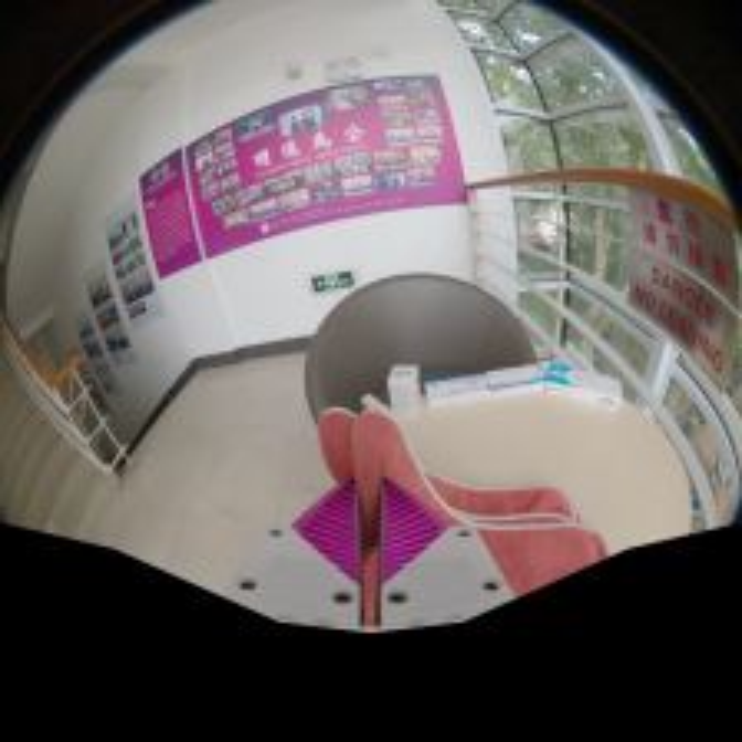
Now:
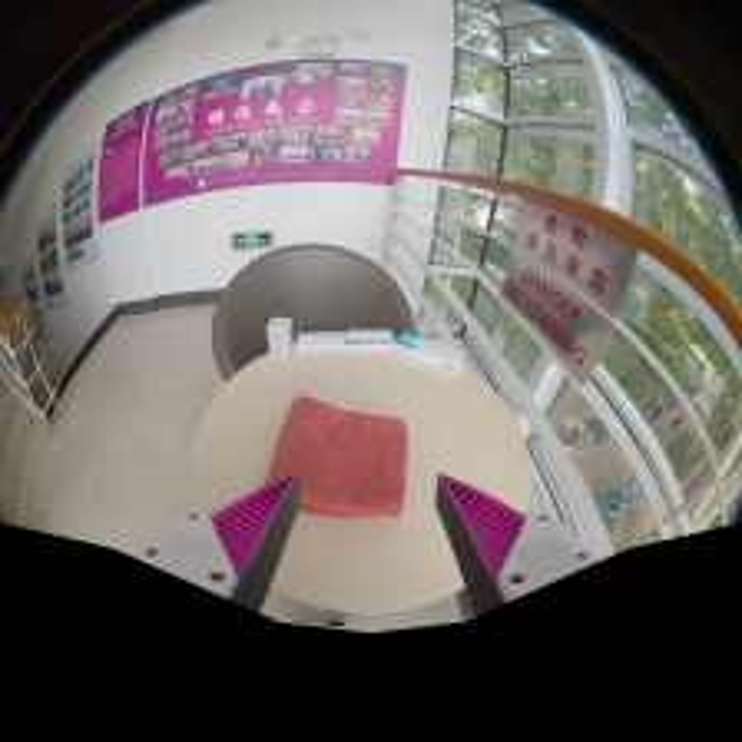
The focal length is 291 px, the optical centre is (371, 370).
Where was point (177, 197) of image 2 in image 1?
[242, 245]
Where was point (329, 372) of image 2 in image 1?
[478, 431]
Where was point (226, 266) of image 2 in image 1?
[310, 311]
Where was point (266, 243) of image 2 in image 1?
[348, 283]
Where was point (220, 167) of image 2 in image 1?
[281, 209]
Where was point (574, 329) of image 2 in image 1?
[711, 330]
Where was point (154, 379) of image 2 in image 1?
[242, 434]
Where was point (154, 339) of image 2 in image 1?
[239, 392]
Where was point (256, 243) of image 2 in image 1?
[337, 284]
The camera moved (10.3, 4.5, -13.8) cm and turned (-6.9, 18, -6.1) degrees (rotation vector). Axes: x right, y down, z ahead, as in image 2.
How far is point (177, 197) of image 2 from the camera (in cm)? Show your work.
Same point in image 1: (242, 245)
Lens distortion: too large to triangulate
Depth ~ 166.5 cm
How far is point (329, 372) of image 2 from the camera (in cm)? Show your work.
Same point in image 1: (478, 431)
Lens distortion: too large to triangulate
Depth ~ 58.9 cm
